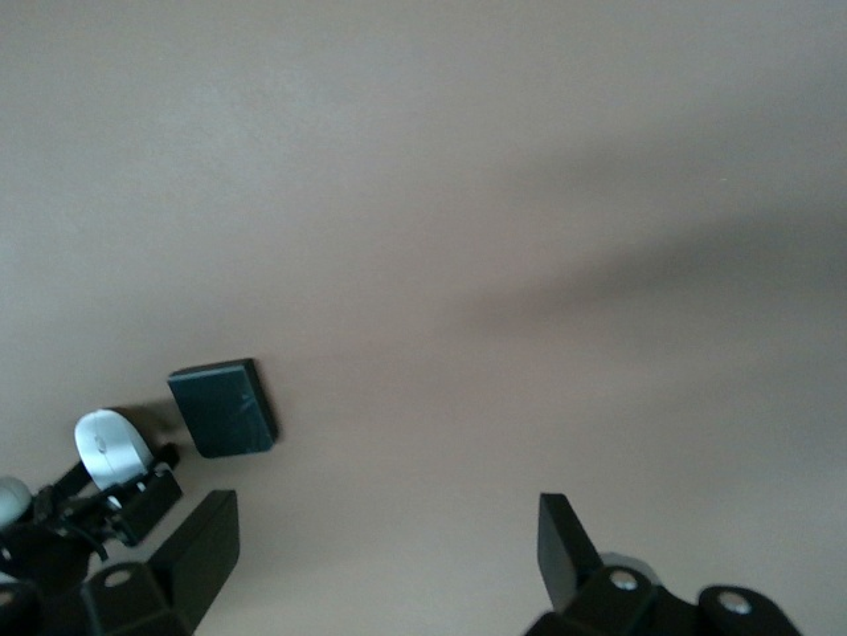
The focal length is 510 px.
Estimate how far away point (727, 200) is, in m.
0.348
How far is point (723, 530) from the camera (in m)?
0.447
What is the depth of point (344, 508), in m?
0.478
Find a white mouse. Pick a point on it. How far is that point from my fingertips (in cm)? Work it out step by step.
Where the fingertips would meet: pixel (393, 506), depth ≈ 16.4 cm
White mouse: pixel (115, 456), depth ≈ 42.7 cm
Forward = object depth - fingertip depth = 42.7 - 16.4 = 26.3 cm
Right of the fingertips ≈ -25.1 cm
Down from the fingertips ≈ 5.5 cm
Distance = sqrt(forward^2 + right^2 + down^2) = sqrt(26.3^2 + (-25.1)^2 + 5.5^2) = 36.8 cm
